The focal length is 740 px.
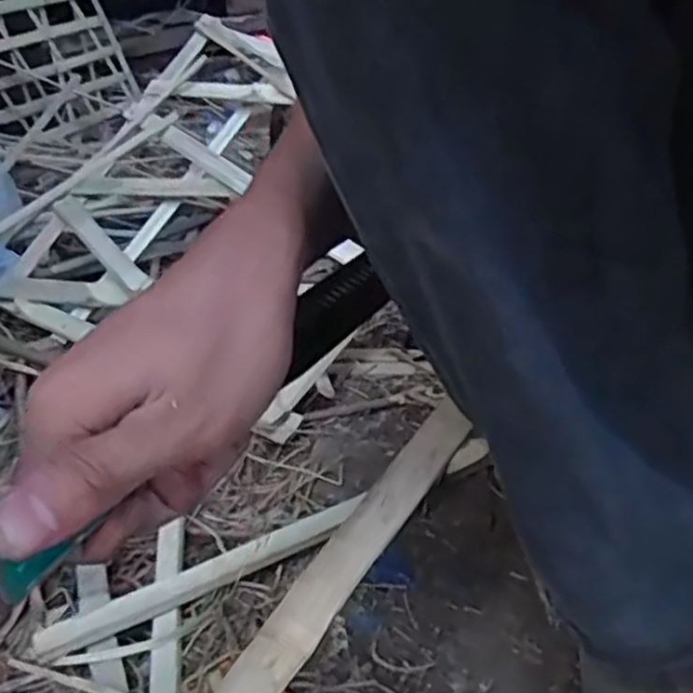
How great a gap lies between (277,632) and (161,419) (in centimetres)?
13.1

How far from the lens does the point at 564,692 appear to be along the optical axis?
0.439 metres

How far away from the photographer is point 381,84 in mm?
199

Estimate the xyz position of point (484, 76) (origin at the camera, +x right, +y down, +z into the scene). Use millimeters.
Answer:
(36, -72, 200)

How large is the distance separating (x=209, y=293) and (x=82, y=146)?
1.346m

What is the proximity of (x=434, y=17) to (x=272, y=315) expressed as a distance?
106 mm

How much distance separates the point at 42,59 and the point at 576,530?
1.430 m

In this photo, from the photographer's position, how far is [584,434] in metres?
0.278

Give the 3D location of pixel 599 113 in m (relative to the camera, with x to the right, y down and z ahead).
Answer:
(0.073, -0.068, 0.220)

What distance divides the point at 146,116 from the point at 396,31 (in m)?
0.825

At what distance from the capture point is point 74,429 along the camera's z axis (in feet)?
0.718

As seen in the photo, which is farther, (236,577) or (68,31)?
(68,31)

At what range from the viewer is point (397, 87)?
0.648ft

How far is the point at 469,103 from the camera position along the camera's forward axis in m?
0.202

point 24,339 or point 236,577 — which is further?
point 24,339

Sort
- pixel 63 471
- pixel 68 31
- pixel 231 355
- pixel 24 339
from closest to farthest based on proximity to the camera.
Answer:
pixel 63 471, pixel 231 355, pixel 24 339, pixel 68 31

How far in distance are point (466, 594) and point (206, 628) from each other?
0.166 m

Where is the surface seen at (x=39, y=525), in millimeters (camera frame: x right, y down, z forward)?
(-85, 49, 201)

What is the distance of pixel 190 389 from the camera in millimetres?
223

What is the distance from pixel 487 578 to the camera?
1.629 ft

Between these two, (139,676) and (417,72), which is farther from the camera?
(139,676)

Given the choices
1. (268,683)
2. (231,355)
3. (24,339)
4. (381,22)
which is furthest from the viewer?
(24,339)

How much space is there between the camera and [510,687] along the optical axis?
0.434m
